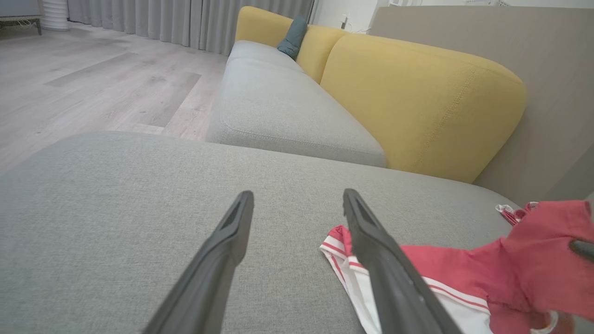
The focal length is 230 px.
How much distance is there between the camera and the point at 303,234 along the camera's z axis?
27.6 cm

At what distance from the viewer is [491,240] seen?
372mm

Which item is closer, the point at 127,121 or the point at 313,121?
the point at 313,121

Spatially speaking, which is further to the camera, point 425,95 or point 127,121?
point 127,121

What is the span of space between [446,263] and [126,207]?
0.38 meters

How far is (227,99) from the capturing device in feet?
2.43

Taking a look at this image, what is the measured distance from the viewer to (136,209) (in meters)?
0.25

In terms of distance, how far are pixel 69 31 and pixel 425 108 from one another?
138.31 inches

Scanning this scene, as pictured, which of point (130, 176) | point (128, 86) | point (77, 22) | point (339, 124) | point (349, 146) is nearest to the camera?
point (130, 176)

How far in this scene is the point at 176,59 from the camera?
244.6 centimetres

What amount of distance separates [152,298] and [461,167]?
865mm

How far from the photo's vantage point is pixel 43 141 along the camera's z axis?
0.83 metres

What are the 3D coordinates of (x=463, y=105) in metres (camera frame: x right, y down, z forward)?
(0.459, -0.169, 0.620)

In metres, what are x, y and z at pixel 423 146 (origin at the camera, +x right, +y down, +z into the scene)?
(0.389, -0.065, 0.699)

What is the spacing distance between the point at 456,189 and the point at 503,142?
0.34 m

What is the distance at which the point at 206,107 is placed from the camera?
1.55m

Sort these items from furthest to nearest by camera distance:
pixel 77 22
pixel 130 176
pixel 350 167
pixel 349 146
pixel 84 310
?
1. pixel 77 22
2. pixel 349 146
3. pixel 350 167
4. pixel 130 176
5. pixel 84 310

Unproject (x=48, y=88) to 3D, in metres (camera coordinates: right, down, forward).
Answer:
(-1.366, -0.432, 1.185)

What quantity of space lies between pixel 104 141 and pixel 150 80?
1673 millimetres

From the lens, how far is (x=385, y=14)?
1.54 metres

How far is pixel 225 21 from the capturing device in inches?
125.32

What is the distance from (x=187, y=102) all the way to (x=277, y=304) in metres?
1.61

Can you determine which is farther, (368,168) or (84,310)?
(368,168)
